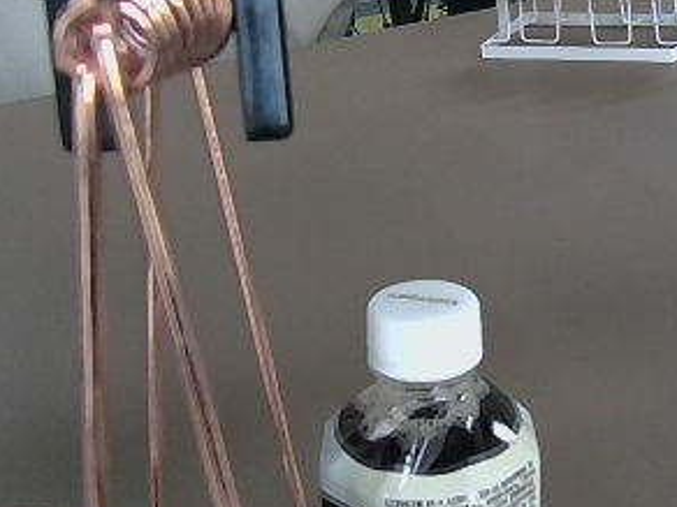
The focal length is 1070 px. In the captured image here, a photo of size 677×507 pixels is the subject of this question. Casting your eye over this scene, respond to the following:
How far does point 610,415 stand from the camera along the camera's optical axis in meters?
0.572

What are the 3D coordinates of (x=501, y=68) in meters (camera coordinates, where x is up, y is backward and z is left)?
(0.201, -1.152, -0.177)

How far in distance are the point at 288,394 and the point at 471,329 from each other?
37.6 centimetres

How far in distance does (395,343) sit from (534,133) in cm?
71.3

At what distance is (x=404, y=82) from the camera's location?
3.823ft

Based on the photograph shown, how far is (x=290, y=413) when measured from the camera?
2.077ft

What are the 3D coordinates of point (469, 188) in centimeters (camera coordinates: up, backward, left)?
(5.4, -88.1, -10.8)

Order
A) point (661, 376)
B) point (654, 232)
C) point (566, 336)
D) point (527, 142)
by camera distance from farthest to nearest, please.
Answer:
point (527, 142)
point (654, 232)
point (566, 336)
point (661, 376)

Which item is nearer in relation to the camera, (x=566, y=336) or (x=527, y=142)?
(x=566, y=336)

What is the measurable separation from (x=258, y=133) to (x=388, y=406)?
0.419 ft

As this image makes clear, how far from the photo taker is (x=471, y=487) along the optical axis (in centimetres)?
28.3

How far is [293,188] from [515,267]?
0.882ft

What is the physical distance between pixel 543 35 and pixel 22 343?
0.703 meters

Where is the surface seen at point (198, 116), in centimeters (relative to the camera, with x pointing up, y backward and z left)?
(14.5, -116.9, 14.7)

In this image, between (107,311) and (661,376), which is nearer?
(661,376)

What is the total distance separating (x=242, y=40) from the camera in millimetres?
181

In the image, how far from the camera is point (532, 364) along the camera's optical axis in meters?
0.631

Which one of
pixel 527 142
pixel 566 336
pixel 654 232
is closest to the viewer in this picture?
pixel 566 336

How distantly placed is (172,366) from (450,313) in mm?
450

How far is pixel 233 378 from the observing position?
0.680 m

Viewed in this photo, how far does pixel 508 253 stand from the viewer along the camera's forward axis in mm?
766

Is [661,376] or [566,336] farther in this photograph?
[566,336]

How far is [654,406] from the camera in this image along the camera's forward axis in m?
0.570
